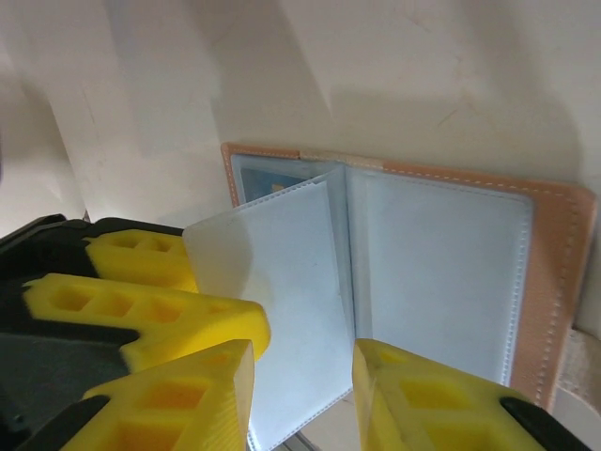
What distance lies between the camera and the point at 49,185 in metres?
0.575

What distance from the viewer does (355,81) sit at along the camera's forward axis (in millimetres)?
124

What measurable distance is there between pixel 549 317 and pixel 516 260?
1.7cm

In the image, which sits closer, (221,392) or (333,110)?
(221,392)

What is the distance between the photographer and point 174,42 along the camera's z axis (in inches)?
8.12

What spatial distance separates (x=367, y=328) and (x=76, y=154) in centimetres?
52.8

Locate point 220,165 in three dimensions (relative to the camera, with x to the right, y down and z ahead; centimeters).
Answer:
(-4.6, -3.5, 21.6)

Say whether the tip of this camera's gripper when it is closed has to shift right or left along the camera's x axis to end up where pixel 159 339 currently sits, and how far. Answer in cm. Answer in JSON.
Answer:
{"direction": "left", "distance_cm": 3.6}

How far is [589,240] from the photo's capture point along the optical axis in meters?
0.084

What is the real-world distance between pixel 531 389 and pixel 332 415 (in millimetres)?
139

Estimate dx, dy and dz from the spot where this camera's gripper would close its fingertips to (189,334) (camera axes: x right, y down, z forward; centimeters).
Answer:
(-2.9, -0.6, 0.0)

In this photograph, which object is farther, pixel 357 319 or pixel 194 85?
pixel 194 85

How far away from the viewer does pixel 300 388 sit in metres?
0.152

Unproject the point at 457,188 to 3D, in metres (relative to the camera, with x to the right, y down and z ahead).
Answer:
(0.044, -0.010, 0.102)

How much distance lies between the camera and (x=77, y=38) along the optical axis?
1.103ft

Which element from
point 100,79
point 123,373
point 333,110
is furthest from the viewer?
point 100,79

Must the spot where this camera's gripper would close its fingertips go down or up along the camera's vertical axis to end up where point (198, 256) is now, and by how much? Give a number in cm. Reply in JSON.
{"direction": "up", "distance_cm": 2.4}

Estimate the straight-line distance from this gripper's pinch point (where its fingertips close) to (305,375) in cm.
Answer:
6.4

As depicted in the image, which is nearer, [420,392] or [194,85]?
[420,392]

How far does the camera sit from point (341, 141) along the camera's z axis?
0.454 feet

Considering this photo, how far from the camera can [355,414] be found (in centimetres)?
19.8

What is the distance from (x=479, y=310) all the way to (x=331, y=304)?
59mm

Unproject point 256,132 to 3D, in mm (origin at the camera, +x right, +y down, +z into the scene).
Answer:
(-20, -44, 177)

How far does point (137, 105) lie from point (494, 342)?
0.919 ft

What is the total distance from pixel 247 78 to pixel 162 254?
0.295 feet

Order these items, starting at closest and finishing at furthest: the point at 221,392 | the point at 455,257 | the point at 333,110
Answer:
1. the point at 221,392
2. the point at 455,257
3. the point at 333,110

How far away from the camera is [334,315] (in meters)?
0.153
